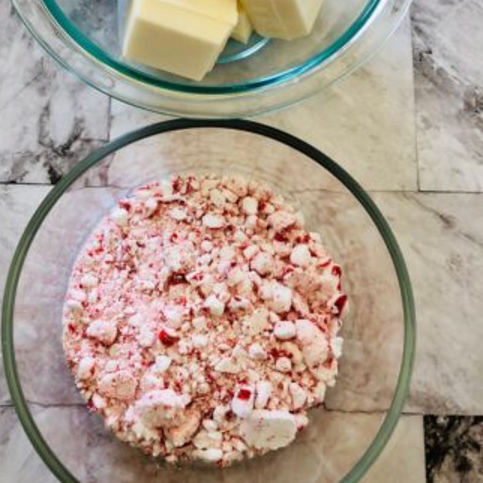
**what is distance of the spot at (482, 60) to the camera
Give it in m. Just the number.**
0.647

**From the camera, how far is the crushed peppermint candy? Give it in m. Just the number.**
0.556

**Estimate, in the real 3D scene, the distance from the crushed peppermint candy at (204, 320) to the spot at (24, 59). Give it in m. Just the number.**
0.166

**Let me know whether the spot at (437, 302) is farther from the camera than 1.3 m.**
No.

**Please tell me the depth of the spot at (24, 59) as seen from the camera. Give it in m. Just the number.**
0.640

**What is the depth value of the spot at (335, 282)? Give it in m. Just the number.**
0.574

